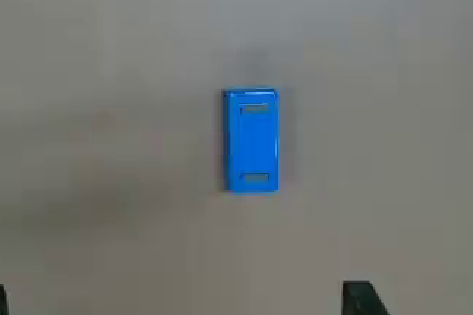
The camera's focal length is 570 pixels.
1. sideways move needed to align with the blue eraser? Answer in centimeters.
Right by 4.6 centimetres
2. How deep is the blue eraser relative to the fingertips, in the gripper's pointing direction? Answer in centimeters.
42.9 centimetres
